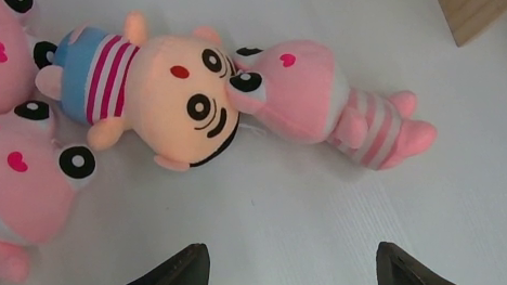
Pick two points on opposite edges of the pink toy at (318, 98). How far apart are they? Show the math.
Actual size: about 20.2 cm
Edge pixels: (235, 57), (423, 151)
Apparent size = sqrt((423 - 235)^2 + (151 - 57)^2) = 210 px
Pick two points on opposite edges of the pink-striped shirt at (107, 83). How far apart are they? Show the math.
Actual size: about 7.7 cm
Edge pixels: (99, 119), (119, 36)
Apparent size = sqrt((119 - 99)^2 + (119 - 36)^2) = 85 px
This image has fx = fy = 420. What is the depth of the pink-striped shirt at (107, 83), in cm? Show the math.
Depth = focal length * actual size / apparent size = 420 * 7.7 / 85 = 38.0 cm
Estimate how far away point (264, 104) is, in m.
0.371
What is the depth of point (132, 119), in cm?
36.8
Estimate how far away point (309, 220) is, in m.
0.453
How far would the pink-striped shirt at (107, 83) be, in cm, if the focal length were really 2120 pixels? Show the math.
Depth = focal length * actual size / apparent size = 2120 * 7.7 / 85 = 192.0 cm
